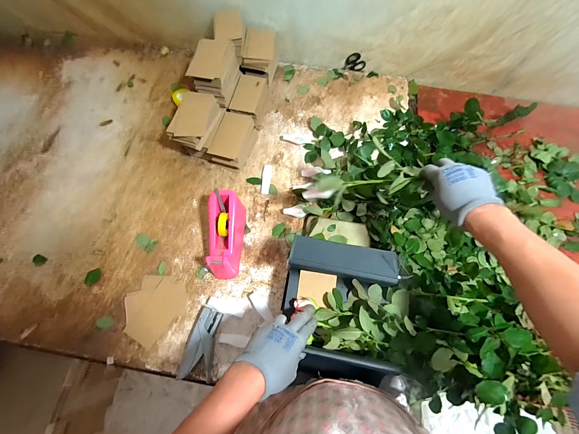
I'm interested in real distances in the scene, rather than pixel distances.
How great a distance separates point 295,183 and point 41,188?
28.34 inches

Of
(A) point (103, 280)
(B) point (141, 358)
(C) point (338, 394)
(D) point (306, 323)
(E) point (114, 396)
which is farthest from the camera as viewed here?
(E) point (114, 396)

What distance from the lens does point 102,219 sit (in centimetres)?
70.2

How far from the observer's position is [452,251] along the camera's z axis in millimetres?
664

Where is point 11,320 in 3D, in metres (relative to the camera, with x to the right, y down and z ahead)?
(-0.632, 0.236, 0.590)

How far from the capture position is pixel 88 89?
875mm

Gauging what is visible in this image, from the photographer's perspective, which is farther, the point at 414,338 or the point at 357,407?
the point at 414,338

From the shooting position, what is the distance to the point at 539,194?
761mm

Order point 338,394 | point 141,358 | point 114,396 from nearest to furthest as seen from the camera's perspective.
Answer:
1. point 338,394
2. point 141,358
3. point 114,396

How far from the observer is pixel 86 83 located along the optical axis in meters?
0.882

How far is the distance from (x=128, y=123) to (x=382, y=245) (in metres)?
0.862

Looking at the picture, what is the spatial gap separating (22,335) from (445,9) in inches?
52.31

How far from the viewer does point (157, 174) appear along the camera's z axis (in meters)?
0.763

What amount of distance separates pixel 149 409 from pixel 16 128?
3.716ft

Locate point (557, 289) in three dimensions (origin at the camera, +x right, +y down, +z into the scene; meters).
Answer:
(0.305, 0.082, 0.294)

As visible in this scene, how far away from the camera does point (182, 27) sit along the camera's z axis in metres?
0.921

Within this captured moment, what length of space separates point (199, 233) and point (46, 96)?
745 millimetres

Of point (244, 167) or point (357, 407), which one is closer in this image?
point (357, 407)

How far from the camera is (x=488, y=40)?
0.751 meters

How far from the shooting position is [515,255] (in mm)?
333

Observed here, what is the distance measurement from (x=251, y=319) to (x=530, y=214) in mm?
796

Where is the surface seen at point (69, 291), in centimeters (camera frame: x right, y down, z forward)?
(-53.1, 18.1, 62.4)

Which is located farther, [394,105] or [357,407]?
[394,105]
